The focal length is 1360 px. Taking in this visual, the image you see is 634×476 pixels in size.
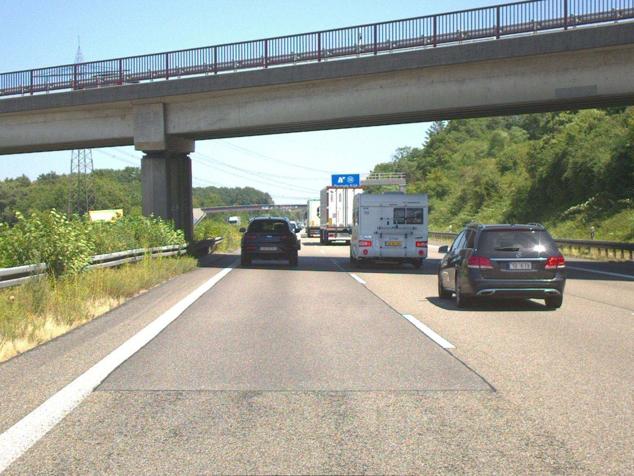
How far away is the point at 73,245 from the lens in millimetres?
25014

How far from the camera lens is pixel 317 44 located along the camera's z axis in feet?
144

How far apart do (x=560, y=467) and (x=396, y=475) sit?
112 cm

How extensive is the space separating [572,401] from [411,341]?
5.72m

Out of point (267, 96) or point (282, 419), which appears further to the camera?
point (267, 96)

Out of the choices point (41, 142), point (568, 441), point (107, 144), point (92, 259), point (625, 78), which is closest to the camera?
point (568, 441)

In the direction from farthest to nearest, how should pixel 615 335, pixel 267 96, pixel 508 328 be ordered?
pixel 267 96 > pixel 508 328 > pixel 615 335

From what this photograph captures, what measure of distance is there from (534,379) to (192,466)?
557 cm

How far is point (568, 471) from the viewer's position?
8471mm

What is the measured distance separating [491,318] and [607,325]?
2197 mm

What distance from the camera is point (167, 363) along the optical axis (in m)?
14.5

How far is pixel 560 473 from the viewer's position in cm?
836

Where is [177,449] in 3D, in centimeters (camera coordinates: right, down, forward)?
(-94, 141, 912)

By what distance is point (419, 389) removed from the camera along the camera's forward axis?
12.4 metres

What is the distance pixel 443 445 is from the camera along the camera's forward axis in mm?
9315

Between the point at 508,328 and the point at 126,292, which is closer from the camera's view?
the point at 508,328

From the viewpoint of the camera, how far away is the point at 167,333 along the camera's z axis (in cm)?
1842

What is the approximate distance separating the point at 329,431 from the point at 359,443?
22.1 inches

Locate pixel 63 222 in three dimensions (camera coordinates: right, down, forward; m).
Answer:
(-4.79, -0.28, 25.61)

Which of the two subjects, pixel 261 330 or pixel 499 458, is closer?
pixel 499 458

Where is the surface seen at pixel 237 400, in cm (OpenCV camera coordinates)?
(-68, 138, 1163)

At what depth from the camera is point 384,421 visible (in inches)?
412

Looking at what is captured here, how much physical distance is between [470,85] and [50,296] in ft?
71.2
